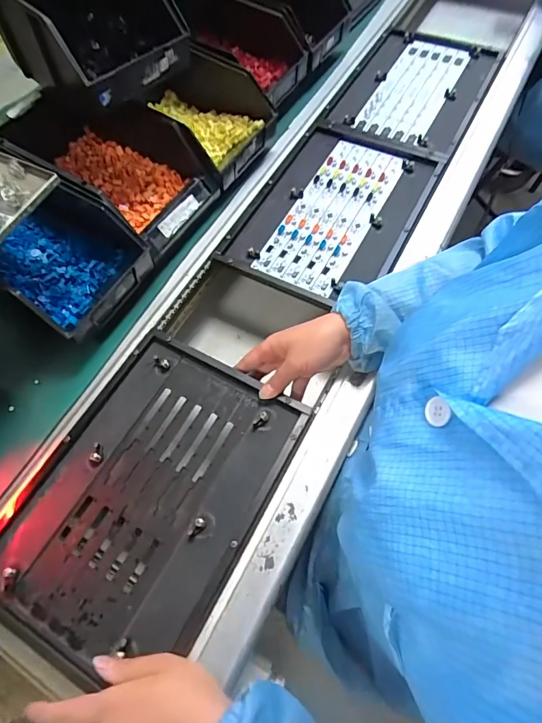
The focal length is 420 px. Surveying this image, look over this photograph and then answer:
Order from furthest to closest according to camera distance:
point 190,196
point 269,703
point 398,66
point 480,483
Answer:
point 398,66 → point 190,196 → point 269,703 → point 480,483

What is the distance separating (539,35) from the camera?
83.0 cm

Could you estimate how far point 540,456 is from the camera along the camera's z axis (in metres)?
0.201

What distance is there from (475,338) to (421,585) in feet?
0.514

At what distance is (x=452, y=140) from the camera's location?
2.281ft

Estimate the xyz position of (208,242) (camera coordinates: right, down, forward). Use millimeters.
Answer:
(-90, -171, 608)

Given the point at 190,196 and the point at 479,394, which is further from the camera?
the point at 190,196

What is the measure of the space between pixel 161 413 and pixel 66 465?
11.5cm

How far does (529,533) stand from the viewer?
20.0cm

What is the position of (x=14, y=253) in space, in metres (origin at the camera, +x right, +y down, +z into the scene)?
(-0.343, -0.144, 0.563)

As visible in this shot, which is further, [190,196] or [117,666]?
[190,196]

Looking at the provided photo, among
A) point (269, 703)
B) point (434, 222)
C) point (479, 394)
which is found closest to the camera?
point (479, 394)

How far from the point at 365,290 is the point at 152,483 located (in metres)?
0.311

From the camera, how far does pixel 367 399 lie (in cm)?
47.9

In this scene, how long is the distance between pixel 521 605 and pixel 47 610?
0.415m

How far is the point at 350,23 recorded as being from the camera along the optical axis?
838mm

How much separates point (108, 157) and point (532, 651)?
2.368 feet

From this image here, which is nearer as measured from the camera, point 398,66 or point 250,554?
point 250,554

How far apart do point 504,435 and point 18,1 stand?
647 millimetres

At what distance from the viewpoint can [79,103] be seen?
573mm

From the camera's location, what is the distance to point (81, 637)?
1.294 feet

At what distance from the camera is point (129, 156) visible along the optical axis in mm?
633

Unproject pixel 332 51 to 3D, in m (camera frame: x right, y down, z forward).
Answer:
(0.115, -0.581, 0.788)
